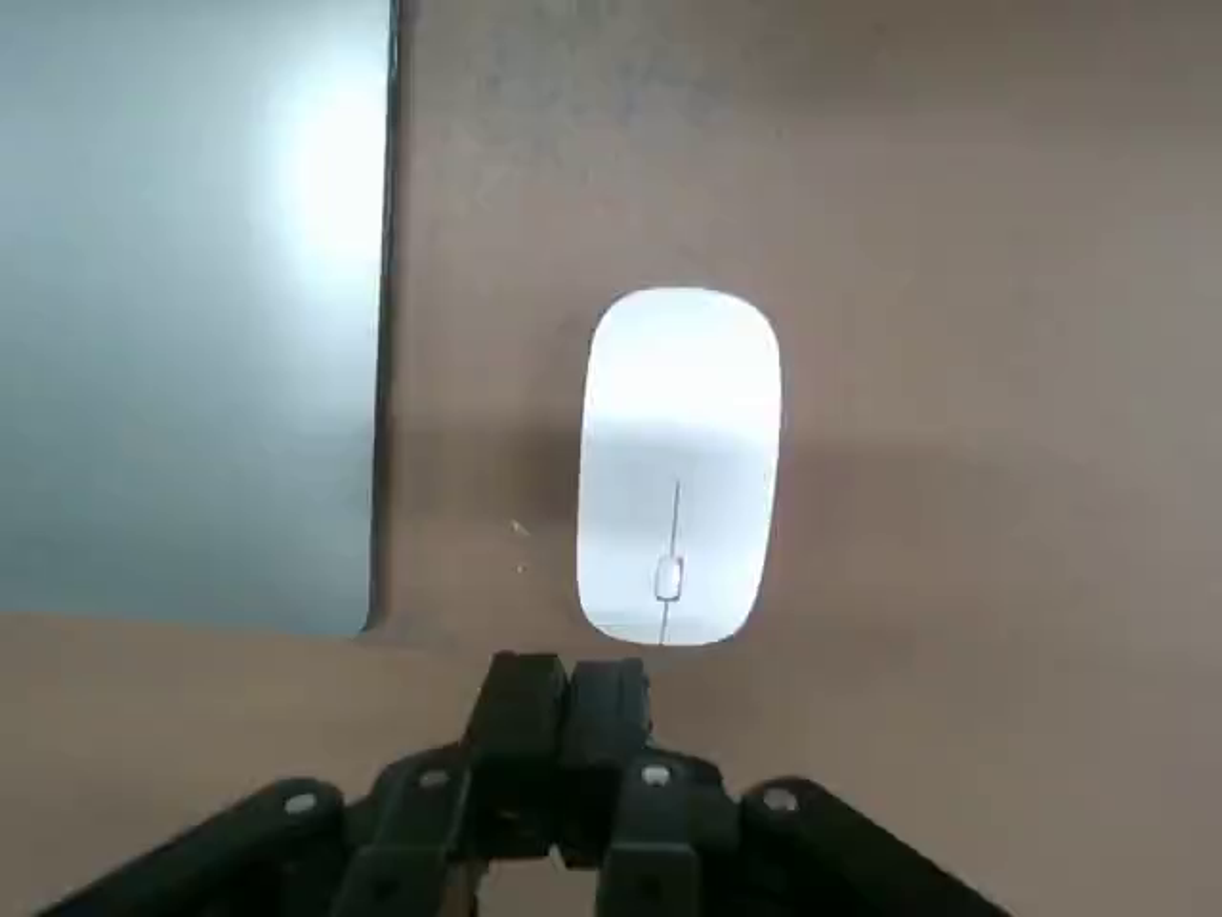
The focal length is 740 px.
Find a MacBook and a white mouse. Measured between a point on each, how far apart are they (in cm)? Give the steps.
MacBook: at (191, 306), depth ≈ 21.9 cm
White mouse: at (678, 463), depth ≈ 22.1 cm
Offset across the image ≈ 15.3 cm
Depth offset = 22.1 - 21.9 = 0.2 cm
Distance = √(offset across the image² + depth offset²) = √(15.3² + 0.2²) = 15.3 cm
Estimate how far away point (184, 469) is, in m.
0.228
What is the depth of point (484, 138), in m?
0.218
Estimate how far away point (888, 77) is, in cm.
21.7
